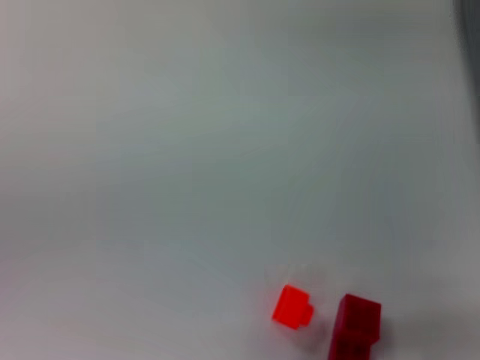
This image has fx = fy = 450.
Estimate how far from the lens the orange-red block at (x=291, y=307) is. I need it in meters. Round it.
about 0.20 m
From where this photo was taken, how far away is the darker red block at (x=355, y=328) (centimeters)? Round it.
about 20 cm
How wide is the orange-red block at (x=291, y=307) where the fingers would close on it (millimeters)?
about 16 mm
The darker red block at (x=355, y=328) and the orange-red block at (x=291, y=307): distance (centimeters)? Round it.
about 3 cm
